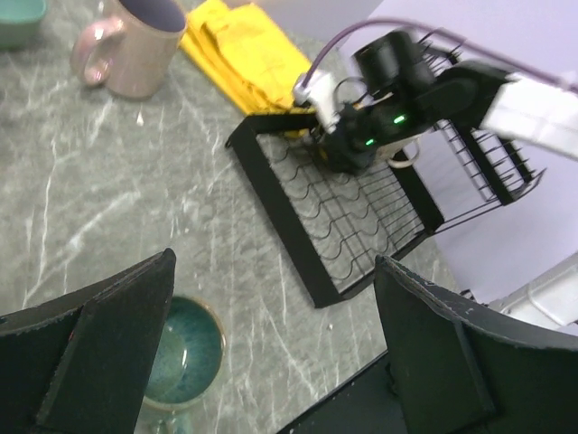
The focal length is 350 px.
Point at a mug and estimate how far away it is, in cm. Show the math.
Position in the image: (125, 50)
Endpoints: (89, 26), (170, 59)
Size in the image = √((170 − 89)² + (59 − 26)²) = 87 px
Actual size ≈ 9.2 cm
Depth = focal length × actual size ÷ size in the image = 350 × 9.2 ÷ 87 = 37.0 cm
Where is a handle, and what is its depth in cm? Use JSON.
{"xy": [109, 27], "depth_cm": 36.7}
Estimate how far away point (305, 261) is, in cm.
47.1
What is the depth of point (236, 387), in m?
0.389
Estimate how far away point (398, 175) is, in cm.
77.1
